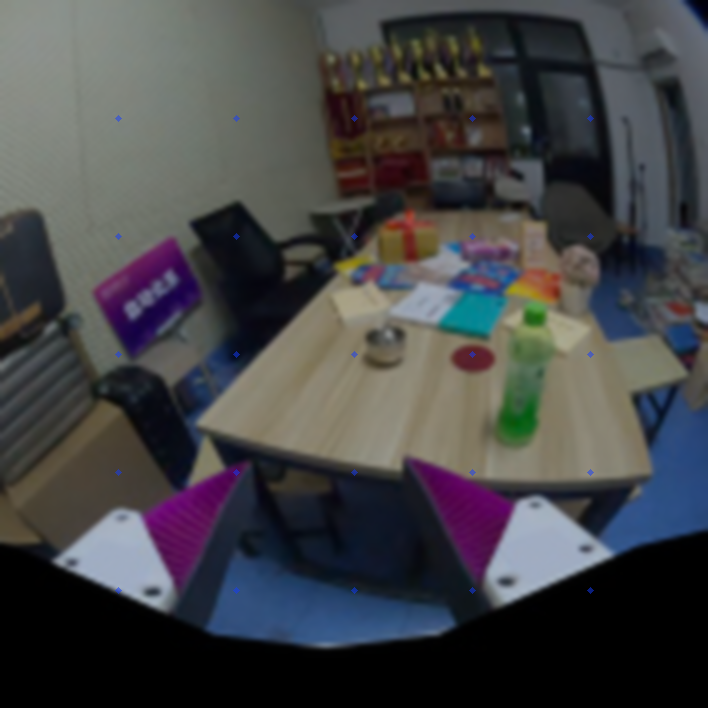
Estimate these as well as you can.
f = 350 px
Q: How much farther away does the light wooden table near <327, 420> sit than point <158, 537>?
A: roughly 50.8 cm
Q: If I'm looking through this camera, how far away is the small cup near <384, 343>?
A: roughly 70.8 cm
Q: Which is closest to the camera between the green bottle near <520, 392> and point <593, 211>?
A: the green bottle near <520, 392>
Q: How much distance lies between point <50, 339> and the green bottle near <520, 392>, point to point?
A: roughly 131.2 cm
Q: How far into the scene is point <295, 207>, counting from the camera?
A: roughly 276.5 cm
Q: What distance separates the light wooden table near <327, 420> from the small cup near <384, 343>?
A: roughly 20.5 cm
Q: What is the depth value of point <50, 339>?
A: roughly 84.8 cm
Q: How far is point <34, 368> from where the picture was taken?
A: roughly 78.1 cm
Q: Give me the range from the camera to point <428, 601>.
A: roughly 91.9 cm
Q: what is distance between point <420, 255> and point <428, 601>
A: roughly 117.5 cm
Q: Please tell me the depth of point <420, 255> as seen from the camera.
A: roughly 115.2 cm
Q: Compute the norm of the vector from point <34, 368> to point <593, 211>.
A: roughly 366.4 cm
